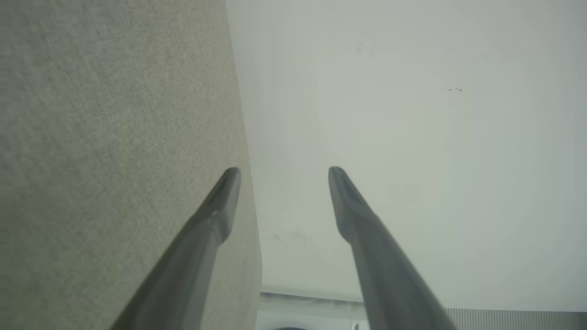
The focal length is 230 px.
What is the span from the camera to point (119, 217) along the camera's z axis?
0.457 feet

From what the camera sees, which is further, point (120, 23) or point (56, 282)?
point (120, 23)

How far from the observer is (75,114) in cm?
11.0

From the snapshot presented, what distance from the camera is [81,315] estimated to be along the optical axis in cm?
11.8

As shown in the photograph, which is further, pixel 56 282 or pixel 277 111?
pixel 277 111

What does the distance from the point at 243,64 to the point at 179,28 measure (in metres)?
0.41

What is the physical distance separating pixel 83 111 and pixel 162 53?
79mm

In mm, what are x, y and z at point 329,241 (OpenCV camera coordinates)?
(157, 354, 926)

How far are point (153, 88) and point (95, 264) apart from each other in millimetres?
121

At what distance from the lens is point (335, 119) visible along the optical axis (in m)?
0.63

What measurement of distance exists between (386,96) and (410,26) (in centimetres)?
16.4

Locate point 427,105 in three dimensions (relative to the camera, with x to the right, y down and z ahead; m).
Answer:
(0.359, -0.138, 0.586)

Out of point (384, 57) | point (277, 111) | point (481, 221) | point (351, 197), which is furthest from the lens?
point (481, 221)

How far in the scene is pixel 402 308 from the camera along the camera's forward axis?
5.1 cm

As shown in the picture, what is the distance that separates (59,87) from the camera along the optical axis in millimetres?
102

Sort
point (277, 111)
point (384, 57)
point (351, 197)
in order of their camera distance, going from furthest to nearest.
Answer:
point (277, 111), point (384, 57), point (351, 197)

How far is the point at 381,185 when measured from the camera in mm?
744

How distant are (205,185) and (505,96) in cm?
74.0

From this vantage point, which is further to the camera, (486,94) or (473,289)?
(473,289)

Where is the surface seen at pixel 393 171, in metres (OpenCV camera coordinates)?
(0.324, 0.045, 0.709)

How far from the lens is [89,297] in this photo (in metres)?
0.12

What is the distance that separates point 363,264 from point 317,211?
2.611 feet

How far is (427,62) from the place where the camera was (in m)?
0.53
